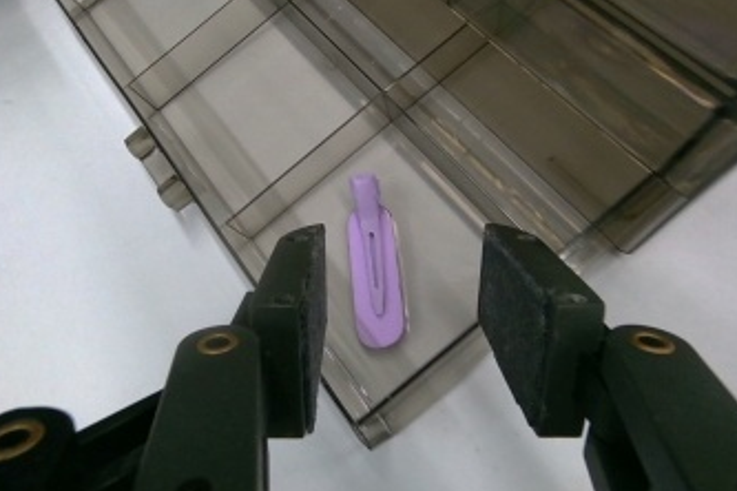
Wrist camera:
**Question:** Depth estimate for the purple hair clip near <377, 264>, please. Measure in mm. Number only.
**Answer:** 149

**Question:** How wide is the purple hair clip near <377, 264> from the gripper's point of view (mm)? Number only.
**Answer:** 15

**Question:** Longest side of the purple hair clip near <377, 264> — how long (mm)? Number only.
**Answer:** 55

